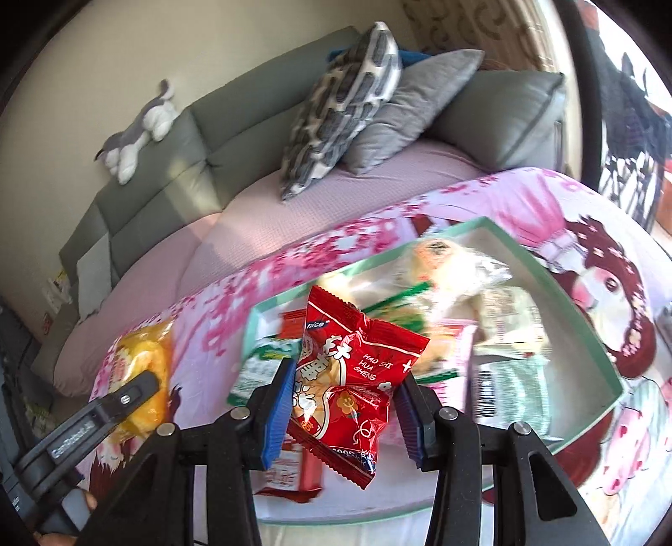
Q1. In the actual world, the red peanut packet at 356,378 is how far from the spot at 460,293?
Options: 28 centimeters | 13 centimeters
A1. 13 centimeters

Q2. The red peanut packet at 356,378 nearer to the lens than the spot at 460,293?
Options: Yes | No
A2. Yes

Q3. Does the spot at 327,510 or the spot at 240,270 sit farther from the camera?
Options: the spot at 240,270 | the spot at 327,510
A3. the spot at 240,270

